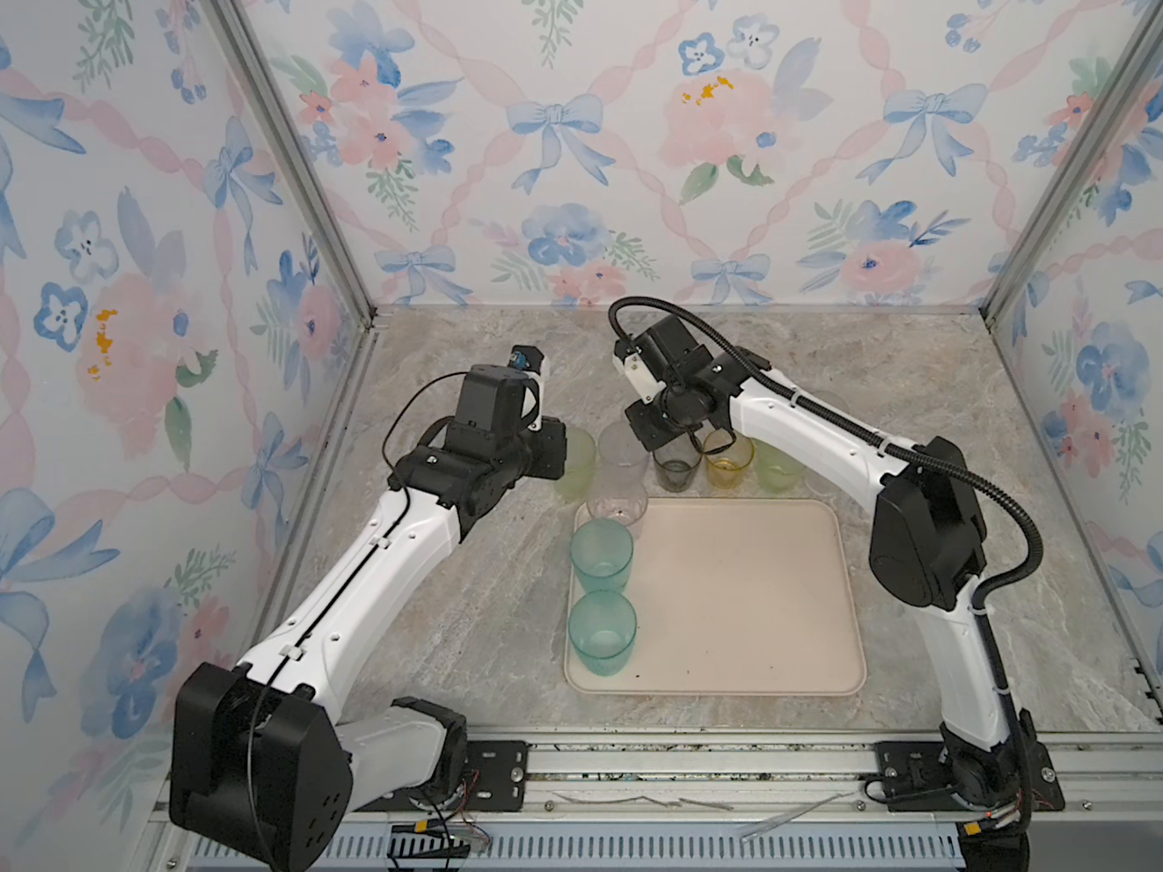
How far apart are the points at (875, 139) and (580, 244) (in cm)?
51.8
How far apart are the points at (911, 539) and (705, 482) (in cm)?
48.8
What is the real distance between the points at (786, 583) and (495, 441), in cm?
49.5
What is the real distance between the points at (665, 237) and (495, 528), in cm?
57.2
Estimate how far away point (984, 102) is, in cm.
98.0
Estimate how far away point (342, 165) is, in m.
1.051
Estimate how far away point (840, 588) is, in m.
0.904
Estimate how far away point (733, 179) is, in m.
1.083
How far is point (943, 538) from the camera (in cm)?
57.1
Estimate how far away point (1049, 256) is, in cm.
114.0
